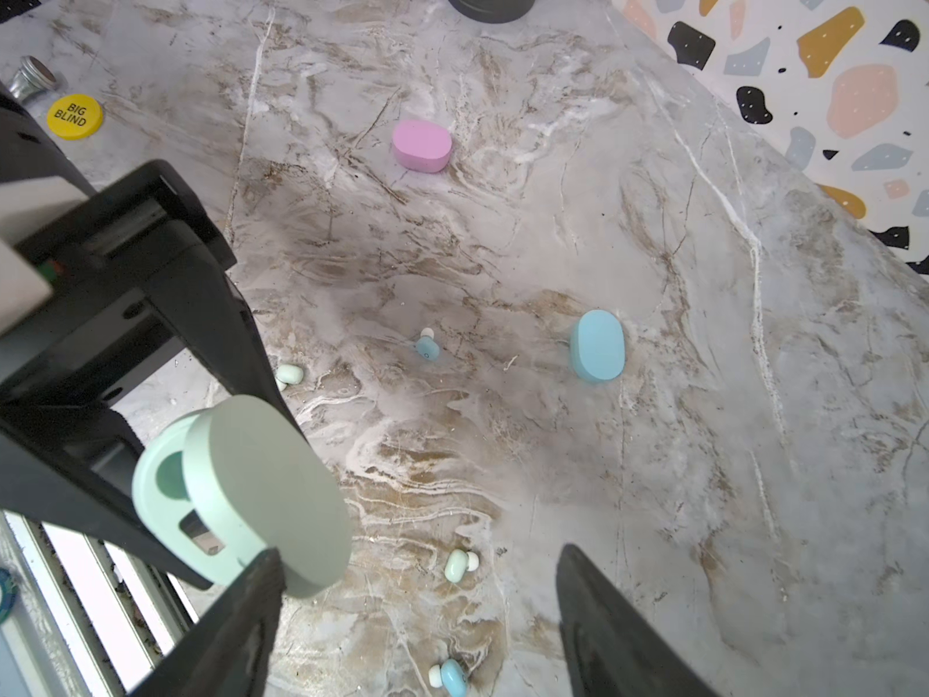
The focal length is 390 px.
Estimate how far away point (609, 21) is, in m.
0.47
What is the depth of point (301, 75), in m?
0.43
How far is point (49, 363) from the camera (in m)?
0.11
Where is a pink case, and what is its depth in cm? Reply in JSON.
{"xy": [422, 141], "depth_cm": 38.4}
